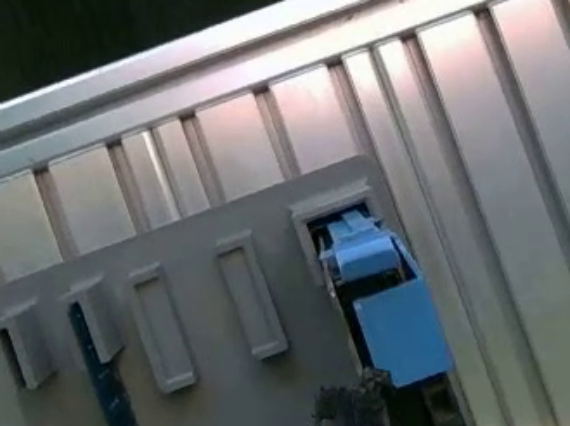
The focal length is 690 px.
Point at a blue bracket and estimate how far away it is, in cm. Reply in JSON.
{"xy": [404, 338], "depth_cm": 18.8}
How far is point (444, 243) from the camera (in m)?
0.346
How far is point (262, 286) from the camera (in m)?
0.326
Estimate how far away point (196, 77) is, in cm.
35.4
